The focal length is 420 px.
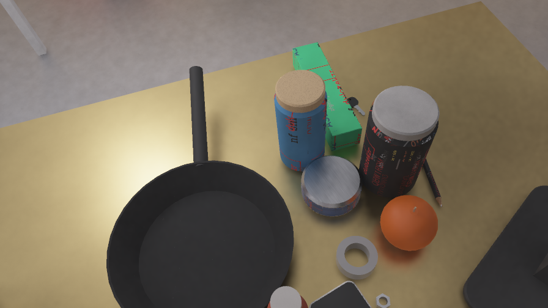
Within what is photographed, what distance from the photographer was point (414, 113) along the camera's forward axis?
1.602 feet

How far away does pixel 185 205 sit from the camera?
0.61m

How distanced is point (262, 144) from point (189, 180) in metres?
0.13

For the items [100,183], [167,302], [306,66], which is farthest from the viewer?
[306,66]

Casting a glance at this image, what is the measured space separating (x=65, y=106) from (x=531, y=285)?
1.68 metres

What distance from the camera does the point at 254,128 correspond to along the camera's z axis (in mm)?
685

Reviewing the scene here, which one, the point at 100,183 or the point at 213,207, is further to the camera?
the point at 100,183

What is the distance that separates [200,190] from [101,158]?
0.602 feet

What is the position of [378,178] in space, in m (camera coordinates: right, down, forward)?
(0.140, 0.032, 0.560)

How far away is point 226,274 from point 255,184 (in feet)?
0.42

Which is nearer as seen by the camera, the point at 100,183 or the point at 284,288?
the point at 284,288

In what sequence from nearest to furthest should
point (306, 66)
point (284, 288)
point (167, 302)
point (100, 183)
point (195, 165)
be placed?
point (284, 288) → point (167, 302) → point (195, 165) → point (100, 183) → point (306, 66)

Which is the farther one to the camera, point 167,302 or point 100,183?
point 100,183

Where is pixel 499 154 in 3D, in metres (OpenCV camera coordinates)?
(0.336, 0.001, 0.624)

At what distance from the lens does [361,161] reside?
585 mm

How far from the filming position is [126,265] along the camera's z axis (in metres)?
0.55

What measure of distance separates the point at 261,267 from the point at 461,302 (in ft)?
0.82

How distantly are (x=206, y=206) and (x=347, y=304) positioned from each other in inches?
9.28

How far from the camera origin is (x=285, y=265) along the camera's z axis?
20.11 inches

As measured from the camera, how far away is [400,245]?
524 mm

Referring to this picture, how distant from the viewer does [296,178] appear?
0.63 m

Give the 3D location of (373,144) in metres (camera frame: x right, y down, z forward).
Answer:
(0.124, -0.012, 0.518)

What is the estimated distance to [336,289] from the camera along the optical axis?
524 millimetres
